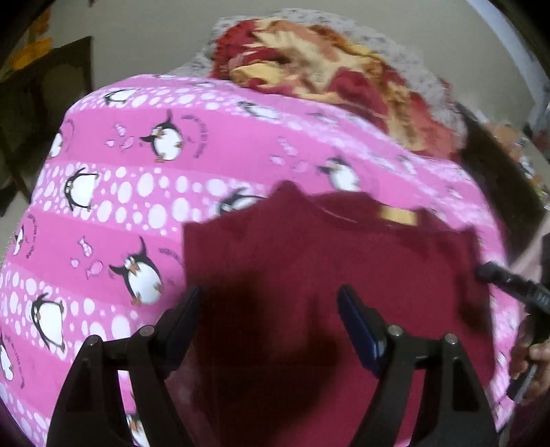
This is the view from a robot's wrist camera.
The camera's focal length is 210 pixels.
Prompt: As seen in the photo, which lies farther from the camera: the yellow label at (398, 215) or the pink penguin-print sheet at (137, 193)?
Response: Between the yellow label at (398, 215) and the pink penguin-print sheet at (137, 193), the more distant from the lens is the yellow label.

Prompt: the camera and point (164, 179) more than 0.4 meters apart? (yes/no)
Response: No

